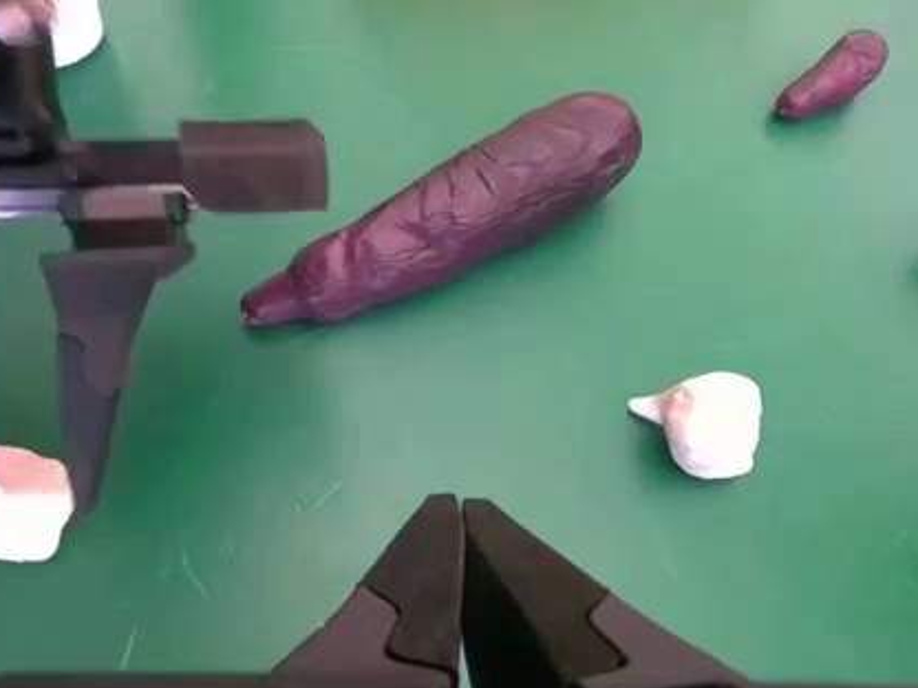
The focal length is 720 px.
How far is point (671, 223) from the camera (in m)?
0.29
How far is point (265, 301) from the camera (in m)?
0.25
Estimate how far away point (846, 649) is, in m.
0.21
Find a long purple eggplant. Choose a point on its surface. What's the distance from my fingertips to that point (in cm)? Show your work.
Where the fingertips would meet: pixel (469, 521), depth ≈ 10.9 cm
Long purple eggplant: pixel (457, 203), depth ≈ 24.4 cm
Ahead = object depth - fingertip depth = 24.4 - 10.9 = 13.5 cm
Right of the fingertips ≈ 0.9 cm
Down from the fingertips ≈ -8.5 cm
Total distance = √(ahead² + right² + down²) = √(13.5² + 0.9² + (-8.5)²) = 16.0 cm
